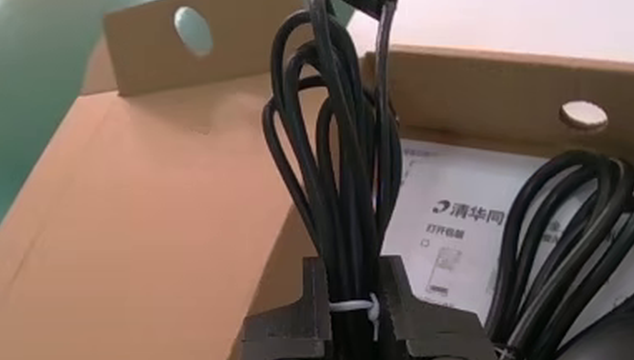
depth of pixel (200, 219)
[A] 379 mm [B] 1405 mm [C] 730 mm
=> A
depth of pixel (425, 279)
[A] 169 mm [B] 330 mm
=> B
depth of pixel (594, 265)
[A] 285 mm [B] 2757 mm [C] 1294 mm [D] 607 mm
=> A
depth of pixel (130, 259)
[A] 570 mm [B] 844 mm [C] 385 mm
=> C
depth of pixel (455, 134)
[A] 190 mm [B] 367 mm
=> B
